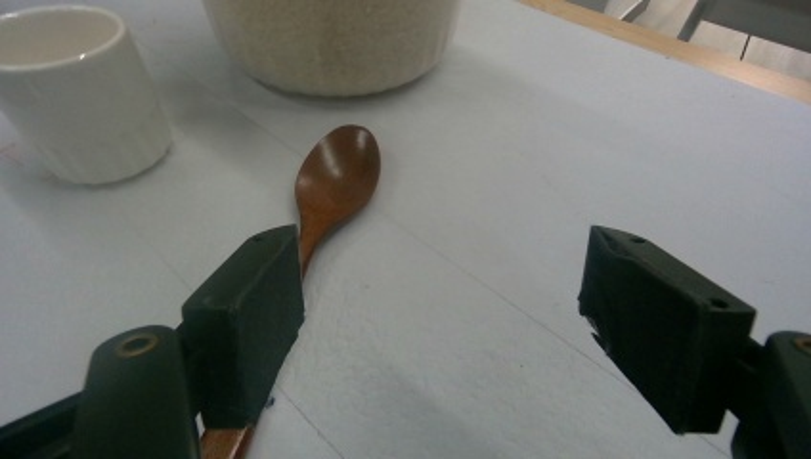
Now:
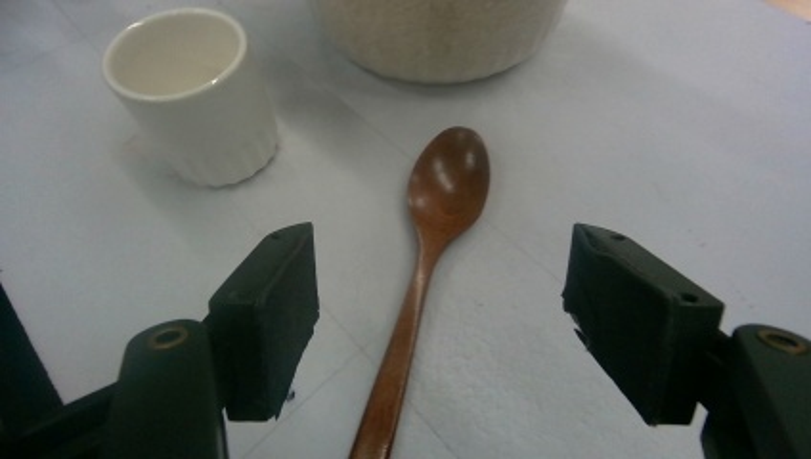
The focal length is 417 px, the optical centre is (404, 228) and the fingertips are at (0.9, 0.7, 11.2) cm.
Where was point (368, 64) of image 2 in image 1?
[268, 78]
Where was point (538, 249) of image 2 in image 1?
[430, 233]
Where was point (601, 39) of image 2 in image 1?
[493, 66]
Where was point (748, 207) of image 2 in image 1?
[632, 193]
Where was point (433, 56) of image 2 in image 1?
[325, 63]
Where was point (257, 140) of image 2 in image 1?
[139, 134]
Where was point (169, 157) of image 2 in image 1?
[39, 152]
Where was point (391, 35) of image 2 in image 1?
[282, 42]
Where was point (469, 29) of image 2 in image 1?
[355, 34]
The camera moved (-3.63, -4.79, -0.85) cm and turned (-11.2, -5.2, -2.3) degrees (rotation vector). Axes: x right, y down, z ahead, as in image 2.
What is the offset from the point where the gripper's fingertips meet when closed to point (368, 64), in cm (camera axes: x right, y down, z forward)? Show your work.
In image 1: (268, 78)
Lens distortion: small
Without the rotation = (268, 78) rotated by (11.2, 5.2, 2.3) degrees = (306, -22)
Disparity in y = -22 - 64 = -86 px
Pixels from centre = -22 - 228 = -250 px
Depth = (focal length * move down - pixels from centre * move ahead) / disparity = (417 * (-4.79) - (-250) * (-0.85)) / (-86) = (-1997.43 - 212.5) / (-86) = -2209.93 / (-86) = 25.7 cm
Right of the camera = (x - centre x) * depth / focal length = (368 - 404) * 25.7 / 417 = -2.2 cm
Down from the camera = (y - centre y) * depth / focal length = (64 - 228) * 25.7 / 417 = -10.1 cm
From the fingertips = (right, down, depth) - fingertips = (-2.2, -10.1, 25.7) - (0.9, 0.7, 11.2) = (-3.1, -10.8, 14.5) cm
Would the fingertips close on that exact spot? no
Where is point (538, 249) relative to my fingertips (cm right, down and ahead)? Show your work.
In image 1: (430, 233)
Lens distortion: small
Without the rotation = (430, 233) rotated by (11.2, 5.2, 2.3) degrees = (471, 152)
Disparity in y = 152 - 249 = -97 px
Pixels from centre = 152 - 228 = -76 px
Depth = (focal length * move down - pixels from centre * move ahead) / disparity = (417 * (-4.79) - (-76) * (-0.85)) / (-97) = (-1997.43 - 64.6) / (-97) = -2062.03 / (-97) = 21.3 cm
Right of the camera = (x - centre x) * depth / focal length = (538 - 404) * 21.3 / 417 = 6.8 cm
Down from the camera = (y - centre y) * depth / focal length = (249 - 228) * 21.3 / 417 = 1.1 cm
From the fingertips = (right, down, depth) - fingertips = (6.8, 1.1, 21.3) - (0.9, 0.7, 11.2) = (5.9, 0.4, 10.1) cm
Would the fingertips close on that exact spot? no
